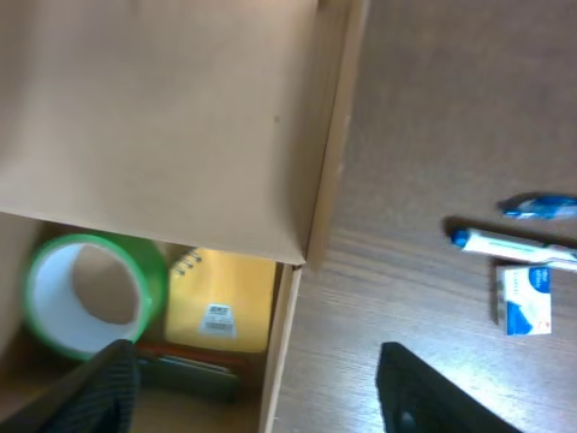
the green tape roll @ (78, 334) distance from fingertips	239 millimetres
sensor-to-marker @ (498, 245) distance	280 millimetres
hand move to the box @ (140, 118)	62 millimetres left; 33 millimetres up; 133 millimetres forward
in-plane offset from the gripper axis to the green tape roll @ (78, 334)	134 millimetres left; 128 millimetres down
